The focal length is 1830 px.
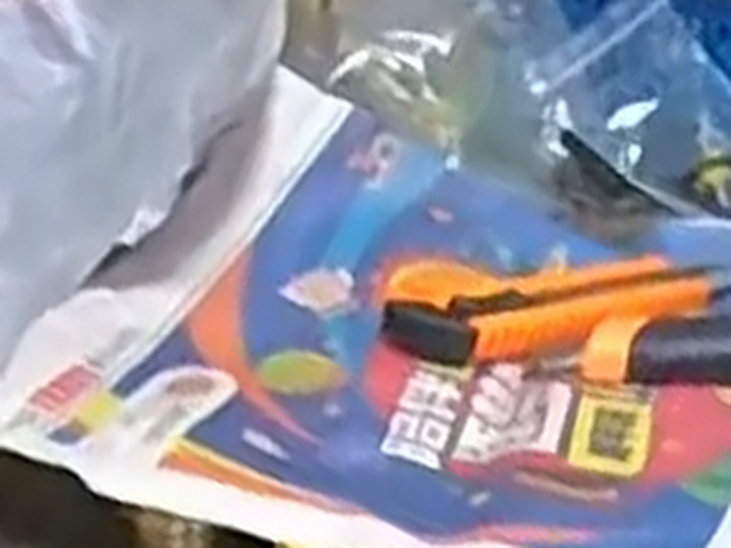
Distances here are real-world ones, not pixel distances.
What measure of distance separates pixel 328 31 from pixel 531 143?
0.364 ft

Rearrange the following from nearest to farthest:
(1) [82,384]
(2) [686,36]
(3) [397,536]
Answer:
1. (3) [397,536]
2. (1) [82,384]
3. (2) [686,36]

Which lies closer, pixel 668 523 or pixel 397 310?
pixel 668 523

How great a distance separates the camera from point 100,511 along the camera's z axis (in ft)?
1.901

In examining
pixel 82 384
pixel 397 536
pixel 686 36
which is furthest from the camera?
pixel 686 36

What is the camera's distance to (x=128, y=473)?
577mm

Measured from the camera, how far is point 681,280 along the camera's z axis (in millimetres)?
706

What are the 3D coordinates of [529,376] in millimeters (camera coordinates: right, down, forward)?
(58, 37, 654)

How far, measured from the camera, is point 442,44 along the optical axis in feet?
2.853

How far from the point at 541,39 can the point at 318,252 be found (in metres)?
0.212

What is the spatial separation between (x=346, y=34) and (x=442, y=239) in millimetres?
176

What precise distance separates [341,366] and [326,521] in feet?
0.343

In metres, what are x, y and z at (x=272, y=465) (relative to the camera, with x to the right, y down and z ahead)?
(-0.029, 0.061, 0.593)

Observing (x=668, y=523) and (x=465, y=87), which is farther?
(x=465, y=87)

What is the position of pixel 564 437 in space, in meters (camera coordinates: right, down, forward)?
(0.067, 0.055, 0.615)

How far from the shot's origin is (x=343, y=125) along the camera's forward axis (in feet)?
2.454

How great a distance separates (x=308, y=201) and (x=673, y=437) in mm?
195

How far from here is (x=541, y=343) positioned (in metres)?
0.651

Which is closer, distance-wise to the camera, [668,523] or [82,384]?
[668,523]

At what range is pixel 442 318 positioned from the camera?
0.655 metres

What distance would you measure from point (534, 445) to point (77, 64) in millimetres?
346

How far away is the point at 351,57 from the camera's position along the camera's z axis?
0.859m

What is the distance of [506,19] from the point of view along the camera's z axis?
0.888 meters
